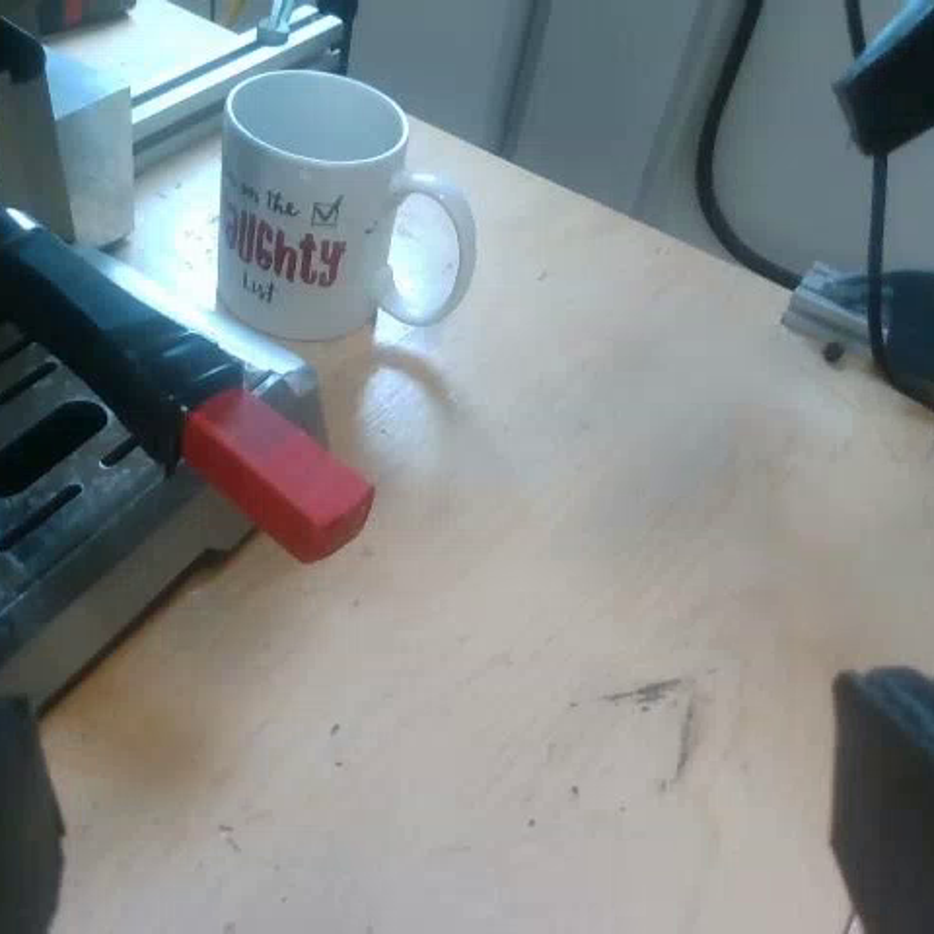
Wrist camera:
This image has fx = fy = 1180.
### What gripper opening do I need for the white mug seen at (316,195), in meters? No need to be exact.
about 0.11 m

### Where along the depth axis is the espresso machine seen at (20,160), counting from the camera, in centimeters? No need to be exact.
about 45 cm

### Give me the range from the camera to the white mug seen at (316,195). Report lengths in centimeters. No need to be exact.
about 50 cm

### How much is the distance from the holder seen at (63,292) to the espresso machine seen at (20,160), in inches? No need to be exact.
about 7 in

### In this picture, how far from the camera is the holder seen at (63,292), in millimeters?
about 304 mm

